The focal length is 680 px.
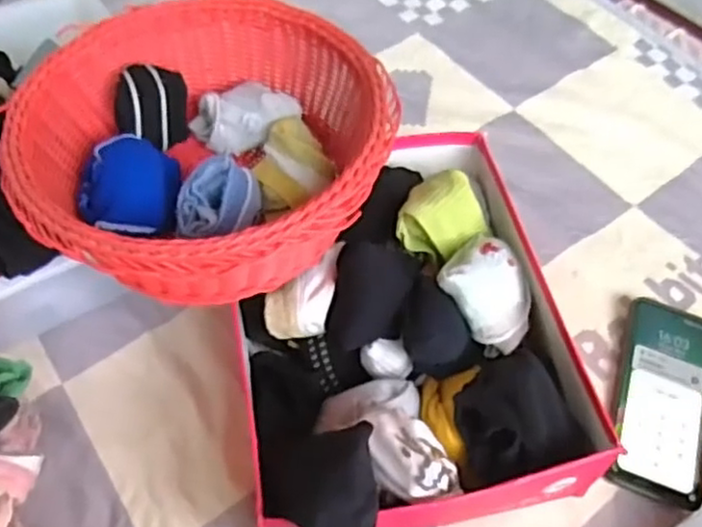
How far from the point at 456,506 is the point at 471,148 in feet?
1.005

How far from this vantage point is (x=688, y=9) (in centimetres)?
136.2

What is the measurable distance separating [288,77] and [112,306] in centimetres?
27.1

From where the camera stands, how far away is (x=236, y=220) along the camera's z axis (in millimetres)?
499

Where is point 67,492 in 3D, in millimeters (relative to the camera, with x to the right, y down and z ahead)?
(-223, 180, 538)

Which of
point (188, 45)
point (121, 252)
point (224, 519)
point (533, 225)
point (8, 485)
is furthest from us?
point (533, 225)

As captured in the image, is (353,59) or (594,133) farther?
(594,133)

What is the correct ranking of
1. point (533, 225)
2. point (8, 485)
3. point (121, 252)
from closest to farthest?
point (121, 252)
point (8, 485)
point (533, 225)

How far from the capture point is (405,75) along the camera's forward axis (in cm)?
81.0

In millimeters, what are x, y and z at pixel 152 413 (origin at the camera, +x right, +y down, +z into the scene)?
(-167, 126, 572)

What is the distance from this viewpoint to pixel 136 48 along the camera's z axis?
0.569m

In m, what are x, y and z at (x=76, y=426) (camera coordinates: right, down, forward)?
(-0.229, 0.136, 0.569)

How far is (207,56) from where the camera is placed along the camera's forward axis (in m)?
0.597

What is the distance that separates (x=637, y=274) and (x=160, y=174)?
43.7 centimetres

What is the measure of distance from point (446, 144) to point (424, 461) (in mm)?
301

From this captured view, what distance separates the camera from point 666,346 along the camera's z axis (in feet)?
1.920

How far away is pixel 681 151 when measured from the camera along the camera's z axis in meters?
0.746

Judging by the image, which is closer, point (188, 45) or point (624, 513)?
point (624, 513)

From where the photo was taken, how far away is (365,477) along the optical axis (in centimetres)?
41.9

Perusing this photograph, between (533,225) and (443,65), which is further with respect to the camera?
(443,65)

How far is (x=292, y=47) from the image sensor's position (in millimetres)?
587

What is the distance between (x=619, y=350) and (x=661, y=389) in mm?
45

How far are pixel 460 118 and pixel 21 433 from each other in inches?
21.34
